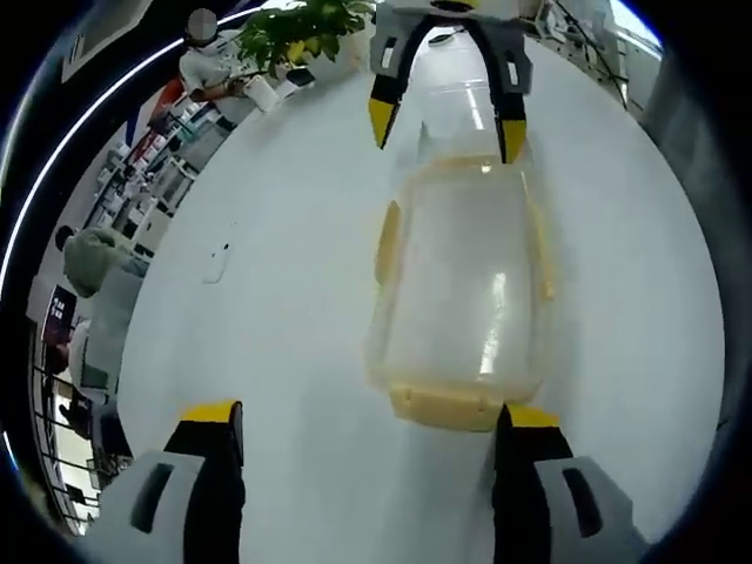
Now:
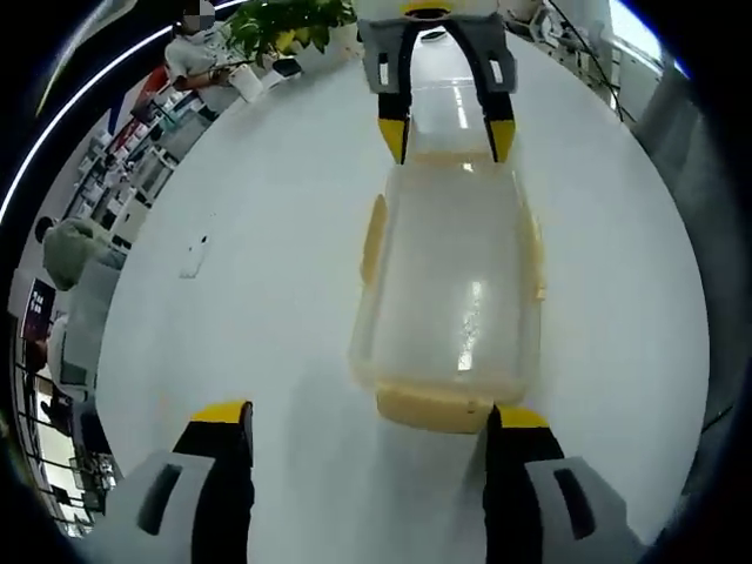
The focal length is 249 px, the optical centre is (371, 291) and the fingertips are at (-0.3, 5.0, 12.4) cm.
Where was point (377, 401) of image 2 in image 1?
[392, 402]
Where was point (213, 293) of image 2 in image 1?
[234, 298]
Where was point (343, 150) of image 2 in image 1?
[357, 159]
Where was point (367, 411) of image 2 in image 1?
[382, 413]
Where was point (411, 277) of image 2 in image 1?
[426, 281]
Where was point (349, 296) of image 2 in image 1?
[364, 300]
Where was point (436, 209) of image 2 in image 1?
[450, 213]
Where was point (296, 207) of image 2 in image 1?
[313, 215]
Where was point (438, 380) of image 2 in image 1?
[451, 381]
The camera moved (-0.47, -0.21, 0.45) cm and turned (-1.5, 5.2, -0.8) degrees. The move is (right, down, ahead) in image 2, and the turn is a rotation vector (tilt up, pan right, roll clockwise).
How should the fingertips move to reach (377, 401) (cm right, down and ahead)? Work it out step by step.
Match in image 1: (392, 402)
Lens distortion: small
Without the rotation = (392, 402) rotated by (1.5, -5.2, 0.8) degrees = (368, 394)
Disparity in x = 368 - 377 = -9 px, too small to triangulate
Depth ≈ 13.2 cm
Right of the camera ≈ 0.4 cm
Down from the camera ≈ 6.2 cm
Offset = (right, down, depth) - fingertips = (0.4, 6.2, 13.2) - (-0.3, 5.0, 12.4) = (0.7, 1.2, 0.8) cm
Would closing now pinch that exact spot? maybe
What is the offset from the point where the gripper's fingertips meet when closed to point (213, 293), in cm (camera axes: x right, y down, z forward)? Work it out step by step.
Match in image 1: (234, 298)
Lens distortion: too large to triangulate
Depth ≈ 22.8 cm
Right of the camera ≈ -16.9 cm
Down from the camera ≈ 0.1 cm
Offset = (right, down, depth) - fingertips = (-16.9, 0.1, 22.8) - (-0.3, 5.0, 12.4) = (-16.6, -4.9, 10.4) cm
Would closing now pinch that exact spot? no
